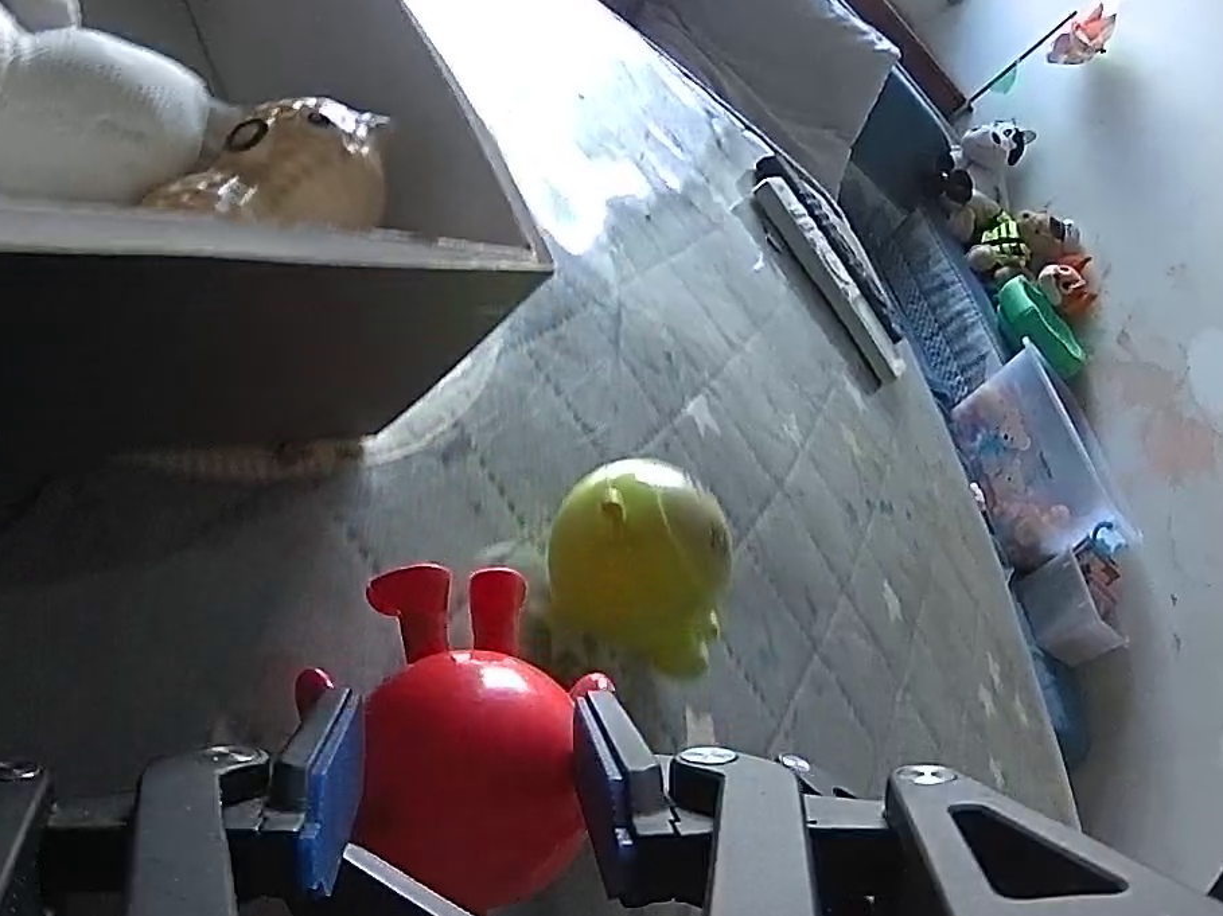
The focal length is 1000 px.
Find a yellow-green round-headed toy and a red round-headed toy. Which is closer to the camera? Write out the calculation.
Yellow-green round-headed toy: pixel (641, 549), depth ~ 23.9 cm
Red round-headed toy: pixel (468, 798), depth ~ 15.3 cm
Compare the depths: 15.3 < 23.9
Closer: red round-headed toy
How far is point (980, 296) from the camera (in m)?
2.02
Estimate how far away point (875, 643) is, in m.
0.40
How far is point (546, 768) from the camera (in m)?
0.16
